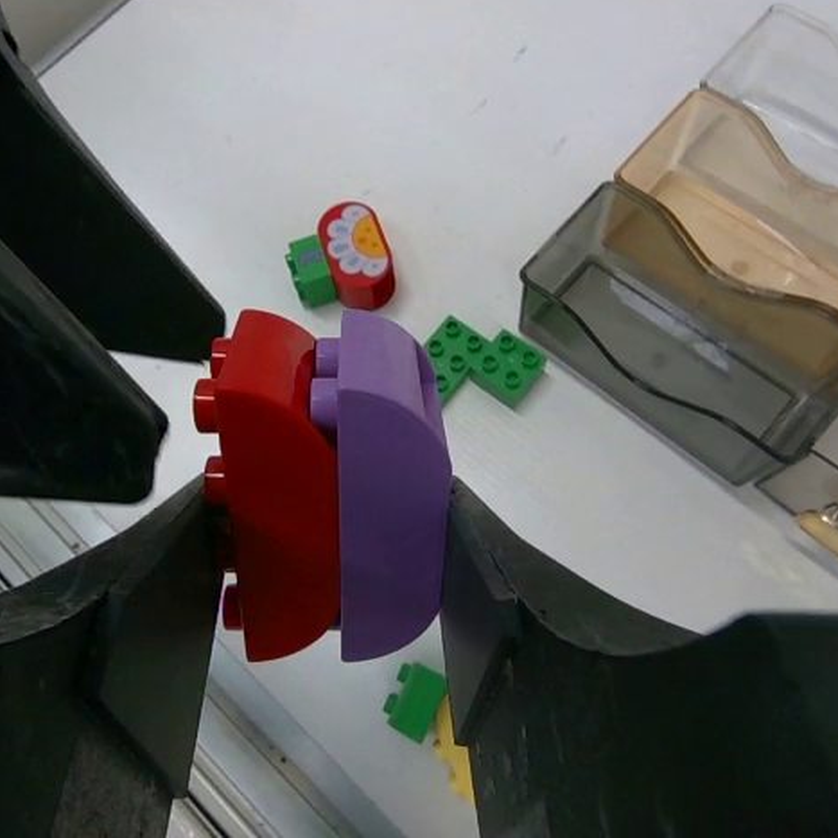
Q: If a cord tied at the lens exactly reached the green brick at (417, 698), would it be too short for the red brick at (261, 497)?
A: no
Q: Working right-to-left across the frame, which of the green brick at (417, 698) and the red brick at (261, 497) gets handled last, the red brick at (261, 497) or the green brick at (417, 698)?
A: the red brick
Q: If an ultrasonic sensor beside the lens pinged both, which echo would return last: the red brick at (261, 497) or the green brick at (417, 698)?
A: the green brick
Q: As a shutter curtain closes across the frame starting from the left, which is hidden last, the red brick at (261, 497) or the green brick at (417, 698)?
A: the green brick
